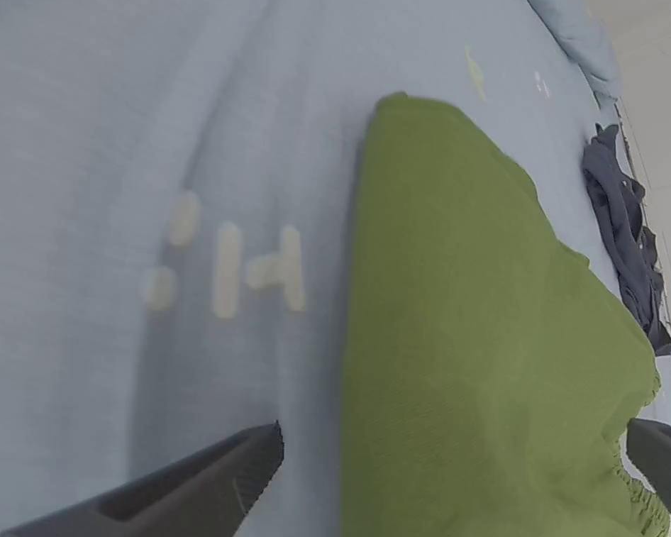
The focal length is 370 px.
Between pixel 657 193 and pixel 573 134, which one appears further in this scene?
pixel 657 193

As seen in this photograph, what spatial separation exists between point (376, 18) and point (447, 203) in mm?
133

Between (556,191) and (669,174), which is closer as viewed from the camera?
(556,191)

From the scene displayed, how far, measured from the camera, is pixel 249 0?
0.411 ft

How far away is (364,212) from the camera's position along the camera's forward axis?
4.64 inches

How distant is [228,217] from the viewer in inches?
4.27

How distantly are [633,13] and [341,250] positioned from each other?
1.643 m

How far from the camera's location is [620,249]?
373 millimetres

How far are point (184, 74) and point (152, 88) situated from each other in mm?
12

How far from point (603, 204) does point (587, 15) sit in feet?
1.559

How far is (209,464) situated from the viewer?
7.4cm

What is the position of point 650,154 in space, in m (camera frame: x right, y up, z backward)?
(0.925, 0.344, -0.797)

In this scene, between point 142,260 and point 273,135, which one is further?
point 273,135

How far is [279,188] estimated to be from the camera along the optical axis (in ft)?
0.398

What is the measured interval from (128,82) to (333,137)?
0.242ft

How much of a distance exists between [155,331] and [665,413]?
2.741 feet

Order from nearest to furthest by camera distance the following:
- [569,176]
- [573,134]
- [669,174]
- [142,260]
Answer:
[142,260] → [569,176] → [573,134] → [669,174]

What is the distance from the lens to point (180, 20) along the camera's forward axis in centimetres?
10.7

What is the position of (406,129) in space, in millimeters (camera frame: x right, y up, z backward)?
(23, 49, -123)

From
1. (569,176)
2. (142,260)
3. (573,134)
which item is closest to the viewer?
(142,260)

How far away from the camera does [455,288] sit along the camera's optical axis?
0.339 ft

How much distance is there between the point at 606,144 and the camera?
411mm

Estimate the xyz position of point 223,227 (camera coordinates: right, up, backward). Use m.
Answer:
(-0.032, 0.011, -0.107)
